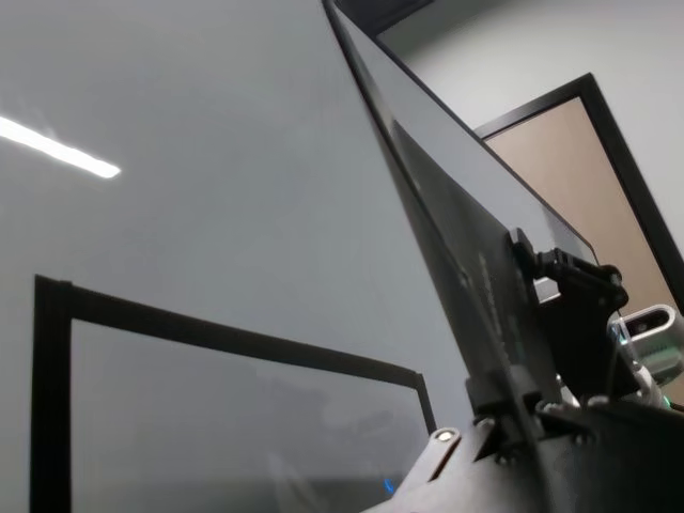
distance from camera to the surface at (387, 81): 749 millimetres
depth separation the surface at (179, 439) to the surface at (248, 299): 77 millimetres
extra depth of the surface at (473, 121) over the surface at (391, 274): 1580 millimetres
the surface at (249, 177) depth value: 416 millimetres
the surface at (223, 32) z-depth: 451 millimetres
straight-line distance the surface at (179, 439) to the surface at (391, 274): 289 millimetres
Euclidean the surface at (223, 32)–the surface at (473, 121): 1774 millimetres
distance the surface at (249, 177) to the surface at (387, 81): 384 millimetres
